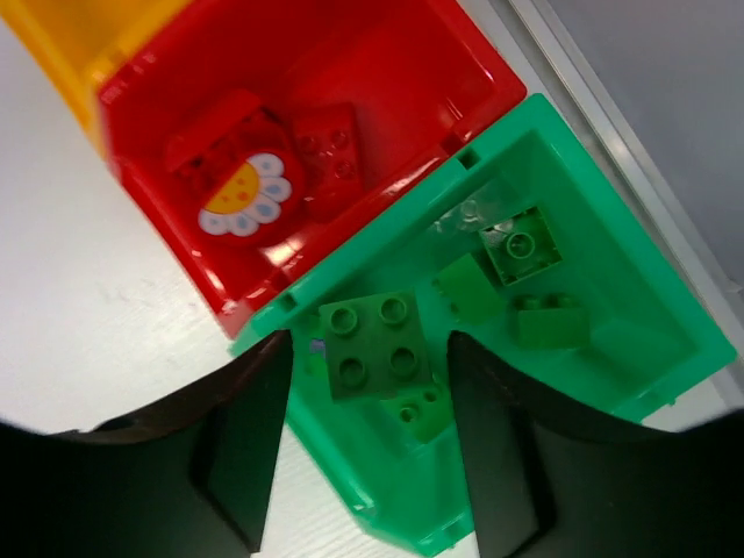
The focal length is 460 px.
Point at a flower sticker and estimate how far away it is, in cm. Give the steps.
Location: (244, 204)
Edges: (215, 235), (284, 166)
Apparent size = sqrt((284 - 215)^2 + (235 - 166)^2) = 98 px
Physical size: about 5.0 cm
Depth = focal length * physical size / apparent size = 460 * 5.0 / 98 = 23.5 cm
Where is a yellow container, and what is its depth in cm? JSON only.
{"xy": [81, 41], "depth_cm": 24.8}
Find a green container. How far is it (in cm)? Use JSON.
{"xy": [652, 343], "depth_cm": 18.5}
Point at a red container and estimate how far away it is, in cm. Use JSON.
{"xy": [360, 93], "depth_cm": 25.2}
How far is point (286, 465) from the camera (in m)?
0.274
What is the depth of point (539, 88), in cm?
24.9
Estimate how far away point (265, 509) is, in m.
0.118
